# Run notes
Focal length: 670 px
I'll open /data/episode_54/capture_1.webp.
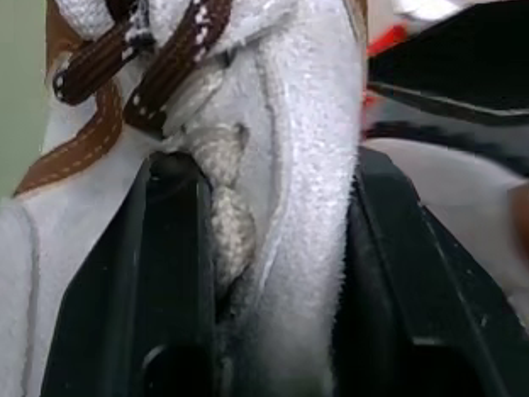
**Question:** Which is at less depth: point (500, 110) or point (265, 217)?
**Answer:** Point (265, 217).

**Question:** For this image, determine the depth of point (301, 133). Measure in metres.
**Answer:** About 0.074 meters.

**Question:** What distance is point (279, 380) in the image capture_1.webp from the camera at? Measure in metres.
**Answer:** About 0.071 meters.

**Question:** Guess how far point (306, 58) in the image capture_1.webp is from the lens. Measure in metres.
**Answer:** About 0.077 meters.

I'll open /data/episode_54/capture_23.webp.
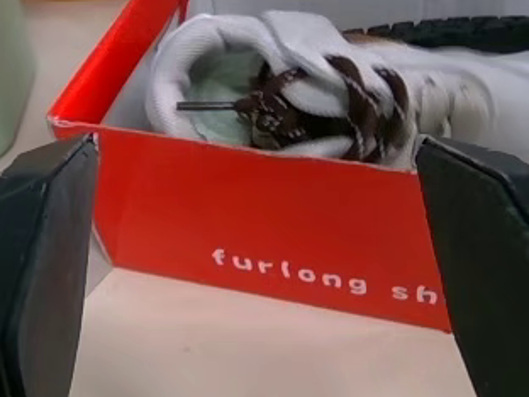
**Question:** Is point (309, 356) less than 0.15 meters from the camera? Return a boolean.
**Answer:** False

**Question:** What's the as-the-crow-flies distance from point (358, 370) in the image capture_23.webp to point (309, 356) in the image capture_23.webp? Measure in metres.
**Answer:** About 0.017 meters.

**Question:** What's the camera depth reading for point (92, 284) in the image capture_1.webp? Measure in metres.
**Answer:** About 0.066 meters.

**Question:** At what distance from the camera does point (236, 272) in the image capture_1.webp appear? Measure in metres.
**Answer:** About 0.073 meters.

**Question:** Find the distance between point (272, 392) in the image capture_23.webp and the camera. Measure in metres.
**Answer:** About 0.226 meters.

